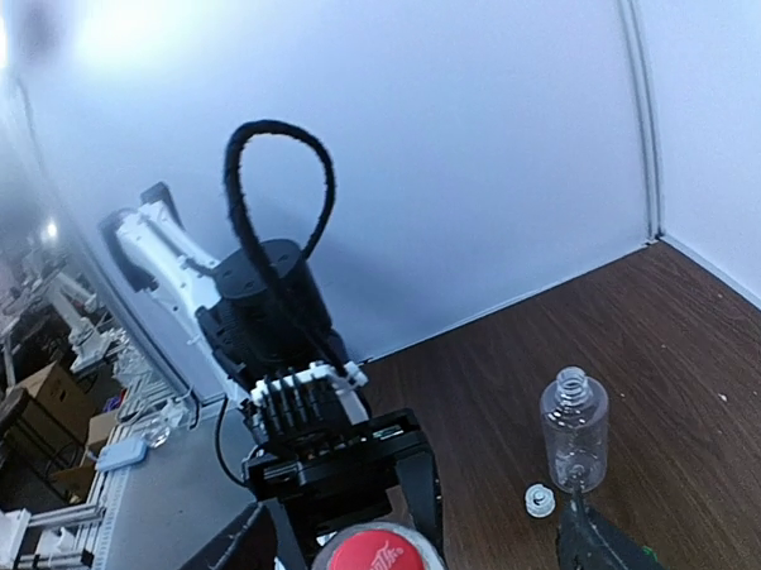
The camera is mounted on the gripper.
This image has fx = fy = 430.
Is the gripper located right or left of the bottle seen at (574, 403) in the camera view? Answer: left
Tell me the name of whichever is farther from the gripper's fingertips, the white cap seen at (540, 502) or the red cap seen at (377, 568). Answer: the white cap
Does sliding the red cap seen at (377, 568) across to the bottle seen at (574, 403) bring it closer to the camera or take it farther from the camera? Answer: farther
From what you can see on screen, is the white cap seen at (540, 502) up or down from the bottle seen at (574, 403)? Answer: down
